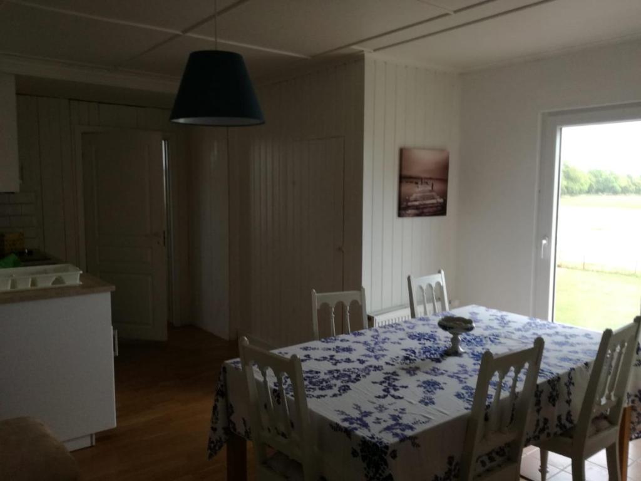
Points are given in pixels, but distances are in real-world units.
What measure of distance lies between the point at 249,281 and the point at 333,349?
2.47 meters

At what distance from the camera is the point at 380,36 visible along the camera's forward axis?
3.08m

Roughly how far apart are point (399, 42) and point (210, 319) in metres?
3.38

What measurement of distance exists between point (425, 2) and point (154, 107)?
3497 millimetres

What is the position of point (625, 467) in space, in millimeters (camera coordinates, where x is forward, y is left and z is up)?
(2438, -1437, -1068)

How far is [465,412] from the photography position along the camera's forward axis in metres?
1.73

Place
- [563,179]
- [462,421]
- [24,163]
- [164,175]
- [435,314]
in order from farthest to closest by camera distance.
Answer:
[164,175], [24,163], [563,179], [435,314], [462,421]

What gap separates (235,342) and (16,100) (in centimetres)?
289

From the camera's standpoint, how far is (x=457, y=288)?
14.1 ft

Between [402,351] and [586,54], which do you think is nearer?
[402,351]

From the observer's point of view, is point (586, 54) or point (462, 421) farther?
point (586, 54)

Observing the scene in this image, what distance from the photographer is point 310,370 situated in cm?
212

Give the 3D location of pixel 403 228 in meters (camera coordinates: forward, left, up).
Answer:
(3.86, -0.62, 0.09)

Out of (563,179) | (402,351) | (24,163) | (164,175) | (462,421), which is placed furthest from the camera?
(164,175)

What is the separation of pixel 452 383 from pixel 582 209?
213 cm

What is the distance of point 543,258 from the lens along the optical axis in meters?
3.70

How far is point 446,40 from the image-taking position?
3.20 m

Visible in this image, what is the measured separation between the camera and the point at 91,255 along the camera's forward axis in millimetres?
5027

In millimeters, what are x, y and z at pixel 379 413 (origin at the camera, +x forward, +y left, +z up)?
(1731, -196, -579)

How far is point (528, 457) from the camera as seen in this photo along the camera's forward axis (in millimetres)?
2857

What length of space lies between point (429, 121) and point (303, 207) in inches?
46.3

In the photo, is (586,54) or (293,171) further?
(293,171)

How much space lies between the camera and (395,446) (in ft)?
5.04
